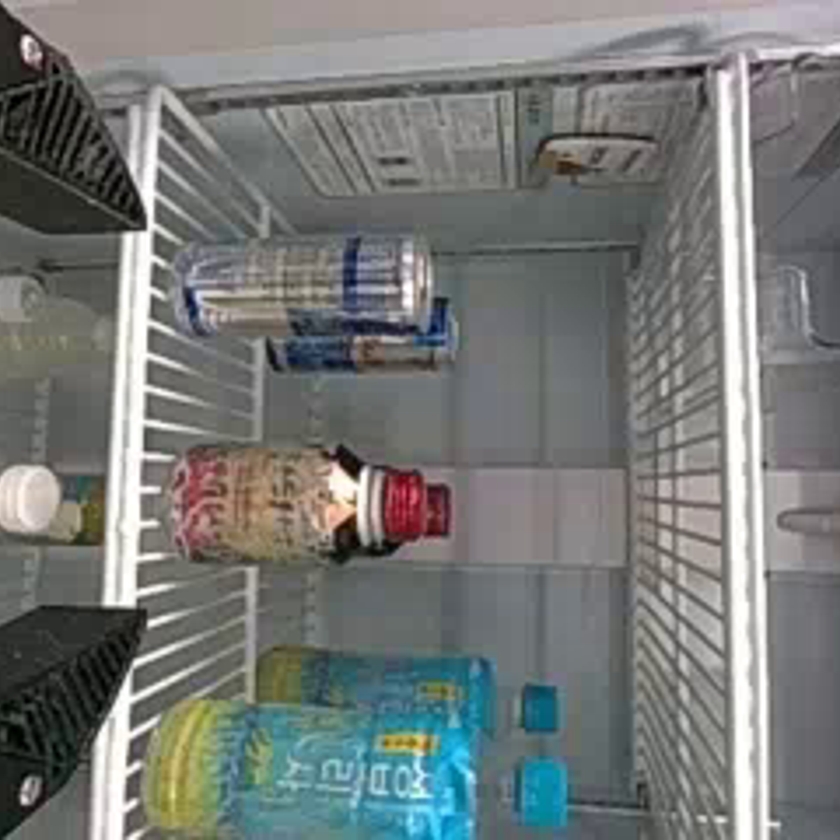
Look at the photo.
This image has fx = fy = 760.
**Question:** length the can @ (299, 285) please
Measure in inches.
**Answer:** Around 5.3 inches, longest side.

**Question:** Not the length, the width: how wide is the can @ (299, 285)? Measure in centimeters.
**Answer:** 4.8 centimeters or so.

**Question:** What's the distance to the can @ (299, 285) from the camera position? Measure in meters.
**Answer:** 0.385 meters.

